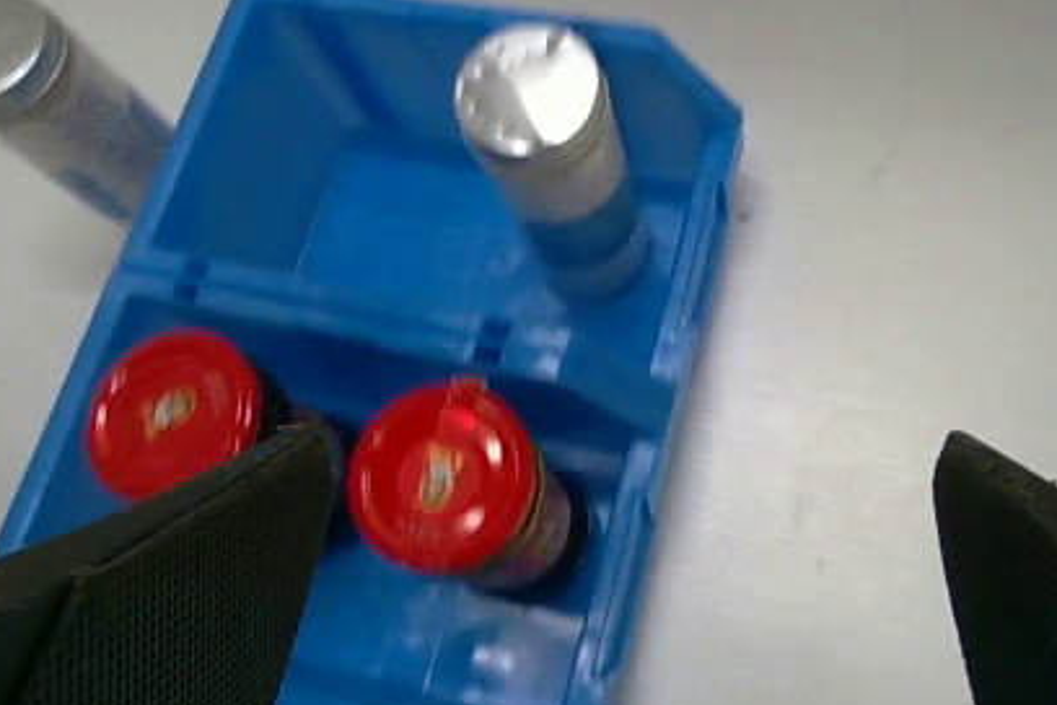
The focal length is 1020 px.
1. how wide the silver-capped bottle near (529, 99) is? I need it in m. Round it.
0.05
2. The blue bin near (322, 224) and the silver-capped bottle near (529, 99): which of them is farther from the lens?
blue bin
